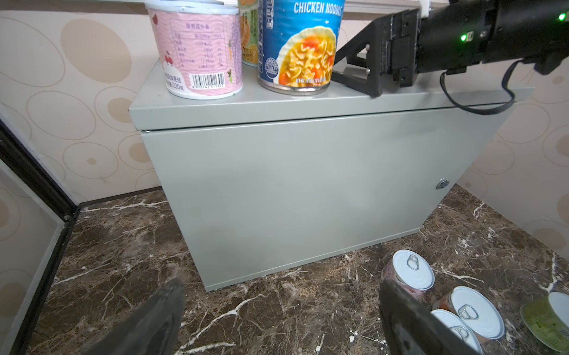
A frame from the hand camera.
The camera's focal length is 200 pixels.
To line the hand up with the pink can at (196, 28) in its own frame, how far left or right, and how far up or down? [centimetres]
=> To center the pink can at (196, 28) on the tool axis, the gripper moves 6.3 cm to the left and 11.5 cm up.
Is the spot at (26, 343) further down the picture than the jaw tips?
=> Yes.
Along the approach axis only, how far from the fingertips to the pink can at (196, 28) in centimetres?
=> Measured along the approach axis, the fingertips are short of the pink can at (196, 28) by 12.2 cm.
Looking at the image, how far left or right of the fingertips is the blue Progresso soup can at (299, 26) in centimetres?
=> For the fingers to line up with the blue Progresso soup can at (299, 26), the hand should shift 1.7 cm to the right.
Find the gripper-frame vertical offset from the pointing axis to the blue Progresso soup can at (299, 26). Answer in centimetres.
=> For the arm to point straight at the blue Progresso soup can at (299, 26), its up/down shift in gripper coordinates is 12.0 cm up.
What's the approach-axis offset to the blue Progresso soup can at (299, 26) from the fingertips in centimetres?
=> For the fingertips to be even with the blue Progresso soup can at (299, 26), the arm must advance 14.2 cm.
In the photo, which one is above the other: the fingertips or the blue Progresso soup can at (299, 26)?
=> The blue Progresso soup can at (299, 26) appears above the fingertips in the photo.
